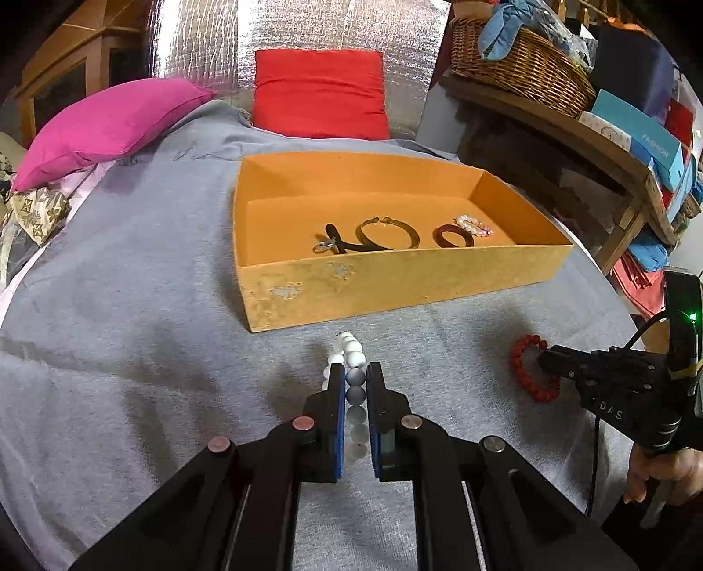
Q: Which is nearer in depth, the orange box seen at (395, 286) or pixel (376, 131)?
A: the orange box seen at (395, 286)
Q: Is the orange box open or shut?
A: Open at the top
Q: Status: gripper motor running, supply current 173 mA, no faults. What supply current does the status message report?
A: The reported supply current is 173 mA.
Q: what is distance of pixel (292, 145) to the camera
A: 460 millimetres
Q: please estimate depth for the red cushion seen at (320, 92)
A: 592 millimetres
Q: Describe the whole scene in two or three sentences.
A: A black gripper holds a string of white beads above a grey cloth, with an orange box containing bracelets and bangles behind it. A red bead bracelet lies on the cloth near a second black gripper device held by a hand at the right. Cushions, a shiny silver sheet and a cluttered wooden shelf with a wicker basket are in the background.
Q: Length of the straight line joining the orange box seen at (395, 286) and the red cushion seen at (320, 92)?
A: 718 millimetres
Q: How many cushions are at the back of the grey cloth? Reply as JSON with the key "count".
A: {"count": 2}
